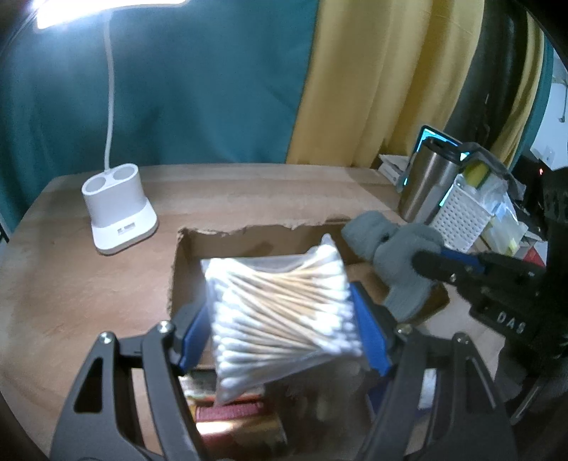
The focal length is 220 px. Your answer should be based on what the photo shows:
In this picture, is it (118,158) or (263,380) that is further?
(118,158)

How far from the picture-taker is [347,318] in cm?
9.6

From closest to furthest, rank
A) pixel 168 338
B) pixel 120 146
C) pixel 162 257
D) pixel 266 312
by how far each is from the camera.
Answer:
pixel 168 338 → pixel 266 312 → pixel 162 257 → pixel 120 146

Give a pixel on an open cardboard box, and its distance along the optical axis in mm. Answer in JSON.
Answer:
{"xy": [249, 238], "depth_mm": 212}

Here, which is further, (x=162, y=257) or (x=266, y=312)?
(x=162, y=257)

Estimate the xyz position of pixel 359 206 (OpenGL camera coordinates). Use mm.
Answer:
(143, 44, -392)

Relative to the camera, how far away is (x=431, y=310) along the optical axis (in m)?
0.168

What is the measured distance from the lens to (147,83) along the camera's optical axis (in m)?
0.259

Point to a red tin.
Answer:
(231, 422)

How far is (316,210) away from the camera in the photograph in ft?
1.186

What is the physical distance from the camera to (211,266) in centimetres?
10.2

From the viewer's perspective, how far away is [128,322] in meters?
0.168

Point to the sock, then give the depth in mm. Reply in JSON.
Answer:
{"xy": [394, 248], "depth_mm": 150}

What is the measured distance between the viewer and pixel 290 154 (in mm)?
457

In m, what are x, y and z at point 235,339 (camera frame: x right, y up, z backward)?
(-0.020, -0.046, -0.081)

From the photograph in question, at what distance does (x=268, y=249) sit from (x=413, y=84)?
0.554 metres

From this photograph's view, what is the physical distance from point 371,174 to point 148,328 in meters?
0.549

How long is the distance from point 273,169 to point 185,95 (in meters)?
0.236

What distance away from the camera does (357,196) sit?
1.369 feet

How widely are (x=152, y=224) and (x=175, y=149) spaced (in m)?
0.200
